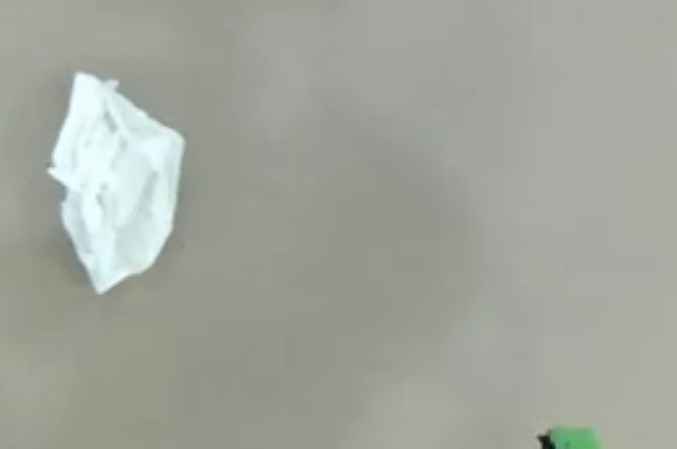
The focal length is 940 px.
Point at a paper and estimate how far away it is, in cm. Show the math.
Location: (114, 158)
Edge pixels: (93, 286), (129, 104)
Size in pixels = √((129 - 93)² + (286 - 104)²) = 186 px
Real size ≈ 6.1 cm
Distance from the camera = focal length × real size / size in pixels = 940 × 6.1 / 186 = 30.8 cm
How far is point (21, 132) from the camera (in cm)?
29.7
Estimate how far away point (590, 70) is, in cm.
31.0
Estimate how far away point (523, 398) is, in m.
0.322
